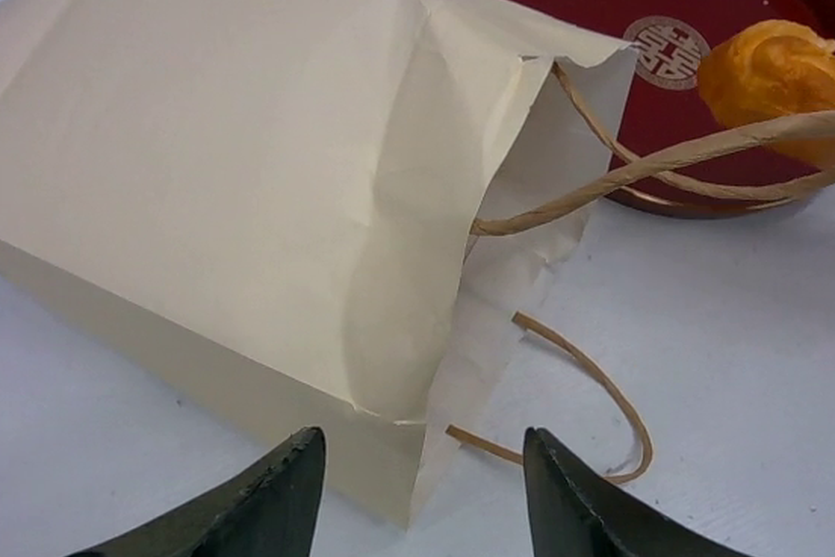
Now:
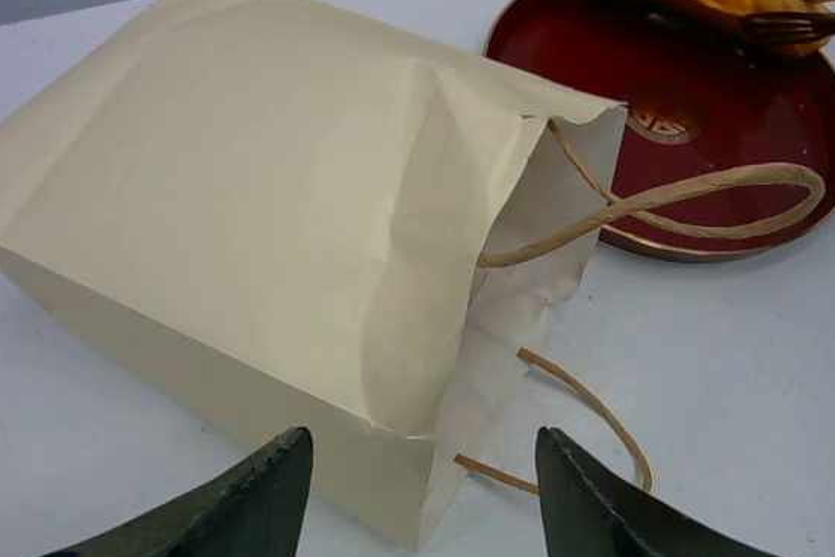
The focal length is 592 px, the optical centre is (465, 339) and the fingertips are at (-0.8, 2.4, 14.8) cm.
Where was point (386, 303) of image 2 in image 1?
[369, 274]
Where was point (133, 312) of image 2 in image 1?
[88, 284]
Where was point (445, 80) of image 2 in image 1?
[434, 15]
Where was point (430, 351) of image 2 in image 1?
[419, 329]
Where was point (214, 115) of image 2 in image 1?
[169, 53]
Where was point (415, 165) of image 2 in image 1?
[400, 115]
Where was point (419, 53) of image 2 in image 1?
out of view
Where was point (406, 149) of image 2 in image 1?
[389, 95]
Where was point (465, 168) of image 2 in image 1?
[457, 119]
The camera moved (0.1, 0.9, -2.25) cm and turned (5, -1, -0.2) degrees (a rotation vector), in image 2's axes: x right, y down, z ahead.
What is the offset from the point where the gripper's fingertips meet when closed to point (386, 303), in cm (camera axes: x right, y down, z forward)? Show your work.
Same point in image 1: (369, 274)
Lens distortion: small
Corrected for the turn = (369, 274) rotated by (-5, 1, 0.2) degrees = (380, 326)
Shift in y = 326 - 303 = 23 px
Pixels from centre = 326 - 339 = -13 px
Depth = (focal length * move down - pixels from centre * move ahead) / shift = (592 * 0.9 - (-13) * (-2.25)) / 23 = (532.8 - 29.25) / 23 = 503.55 / 23 = 21.9 cm
Right of the camera = (x - centre x) * depth / focal length = (386 - 465) * 21.9 / 592 = -2.9 cm
Down from the camera = (y - centre y) * depth / focal length = (303 - 339) * 21.9 / 592 = -1.3 cm
From the fingertips = (right, down, depth) - fingertips = (-2.9, -1.3, 21.9) - (-0.8, 2.4, 14.8) = (-2.1, -3.7, 7.1) cm
Would closing now pinch that exact spot? no
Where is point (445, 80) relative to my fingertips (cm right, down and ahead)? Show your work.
Same point in image 1: (434, 15)
Lens distortion: small
Corrected for the turn = (434, 15) rotated by (-5, 1, 0.2) degrees = (446, 79)
Shift in x = 446 - 445 = 1 px, too small to triangulate
Depth ≈ 23.1 cm
Right of the camera = (x - centre x) * depth / focal length = (445 - 465) * 23.1 / 592 = -0.8 cm
Down from the camera = (y - centre y) * depth / focal length = (80 - 339) * 23.1 / 592 = -10.1 cm
From the fingertips = (right, down, depth) - fingertips = (-0.8, -10.1, 23.1) - (-0.8, 2.4, 14.8) = (0.0, -12.5, 8.3) cm
Would closing now pinch that exact spot? no
